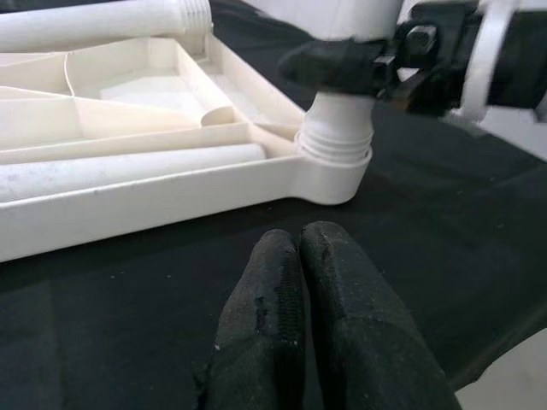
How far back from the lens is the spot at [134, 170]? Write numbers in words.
Twenty-two centimetres
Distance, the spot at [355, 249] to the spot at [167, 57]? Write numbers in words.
Thirty-nine centimetres
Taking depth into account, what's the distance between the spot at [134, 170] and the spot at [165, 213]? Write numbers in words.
Three centimetres
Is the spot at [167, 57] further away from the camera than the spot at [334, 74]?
Yep
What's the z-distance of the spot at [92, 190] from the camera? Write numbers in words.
Nineteen centimetres
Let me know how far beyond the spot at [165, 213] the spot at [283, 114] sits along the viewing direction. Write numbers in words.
Ten centimetres
